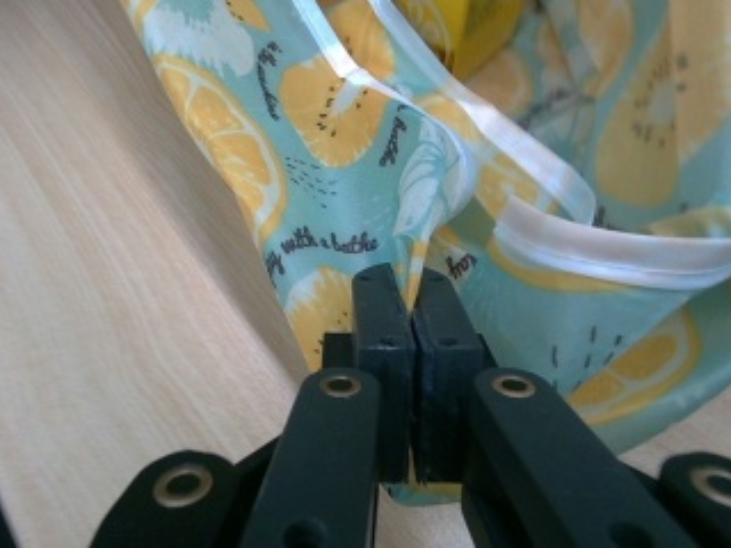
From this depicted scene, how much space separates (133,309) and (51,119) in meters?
0.102

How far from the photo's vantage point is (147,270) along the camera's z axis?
0.166 metres

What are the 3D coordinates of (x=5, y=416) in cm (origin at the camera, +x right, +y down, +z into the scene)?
(-10.7, 4.3, 14.5)

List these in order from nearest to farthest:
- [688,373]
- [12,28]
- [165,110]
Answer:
[688,373] → [165,110] → [12,28]

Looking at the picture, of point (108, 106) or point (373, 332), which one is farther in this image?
point (108, 106)

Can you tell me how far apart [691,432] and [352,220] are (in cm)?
10.5

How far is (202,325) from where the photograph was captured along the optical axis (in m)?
0.157

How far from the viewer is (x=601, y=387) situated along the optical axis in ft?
0.334

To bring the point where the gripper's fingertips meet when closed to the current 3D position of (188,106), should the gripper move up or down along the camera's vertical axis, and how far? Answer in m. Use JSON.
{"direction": "up", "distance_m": 0.054}

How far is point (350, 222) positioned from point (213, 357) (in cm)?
6.8

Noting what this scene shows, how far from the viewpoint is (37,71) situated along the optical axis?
21.5cm

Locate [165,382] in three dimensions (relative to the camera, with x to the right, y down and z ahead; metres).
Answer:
(-0.060, 0.033, 0.148)

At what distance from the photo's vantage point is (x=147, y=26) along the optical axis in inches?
5.72

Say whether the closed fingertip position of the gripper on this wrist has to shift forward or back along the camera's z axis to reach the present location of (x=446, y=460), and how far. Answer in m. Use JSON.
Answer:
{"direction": "back", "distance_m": 0.034}

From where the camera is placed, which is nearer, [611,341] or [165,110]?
[611,341]

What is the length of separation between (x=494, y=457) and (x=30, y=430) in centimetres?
14.2

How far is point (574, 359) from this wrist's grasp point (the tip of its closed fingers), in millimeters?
39

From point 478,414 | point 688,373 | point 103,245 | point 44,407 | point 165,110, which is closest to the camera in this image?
point 478,414

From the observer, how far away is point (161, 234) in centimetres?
17.3

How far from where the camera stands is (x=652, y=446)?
4.85 inches

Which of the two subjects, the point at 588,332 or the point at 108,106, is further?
the point at 108,106

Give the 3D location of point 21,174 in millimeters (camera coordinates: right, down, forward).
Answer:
(-134, -39, 188)

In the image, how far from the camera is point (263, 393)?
0.478 ft

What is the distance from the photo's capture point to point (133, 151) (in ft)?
0.630

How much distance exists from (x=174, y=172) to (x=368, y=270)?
4.55 inches

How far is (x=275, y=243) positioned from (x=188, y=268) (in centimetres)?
6.1

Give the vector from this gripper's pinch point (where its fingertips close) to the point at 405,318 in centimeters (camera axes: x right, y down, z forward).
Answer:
(0.1, 0.1, -2.7)
